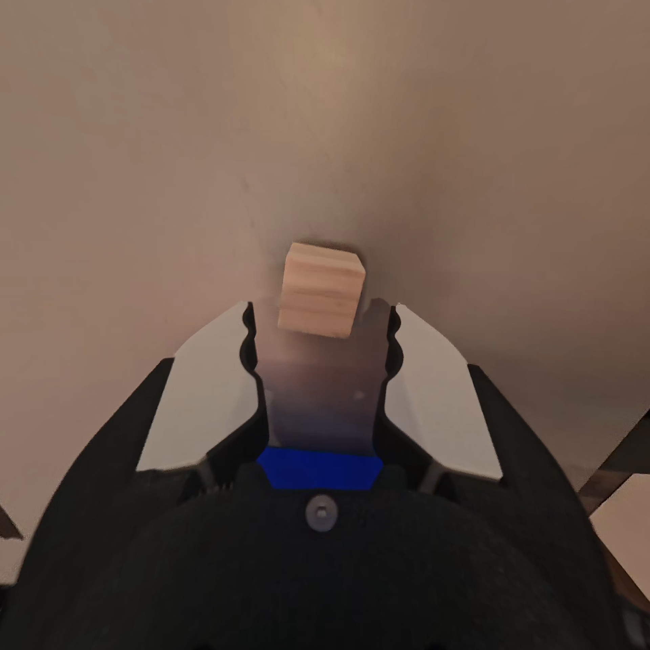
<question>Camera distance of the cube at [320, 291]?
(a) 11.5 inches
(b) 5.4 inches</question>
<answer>b</answer>
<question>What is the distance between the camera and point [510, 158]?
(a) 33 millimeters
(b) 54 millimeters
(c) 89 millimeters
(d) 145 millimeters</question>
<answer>d</answer>
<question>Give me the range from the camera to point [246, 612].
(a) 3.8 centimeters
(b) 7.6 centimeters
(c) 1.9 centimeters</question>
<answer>a</answer>
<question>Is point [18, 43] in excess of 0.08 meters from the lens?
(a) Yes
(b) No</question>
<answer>a</answer>
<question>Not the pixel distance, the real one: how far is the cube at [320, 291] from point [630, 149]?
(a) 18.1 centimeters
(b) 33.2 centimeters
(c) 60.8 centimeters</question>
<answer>a</answer>
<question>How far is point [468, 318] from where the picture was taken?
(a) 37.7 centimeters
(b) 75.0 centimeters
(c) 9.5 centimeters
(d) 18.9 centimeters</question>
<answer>d</answer>
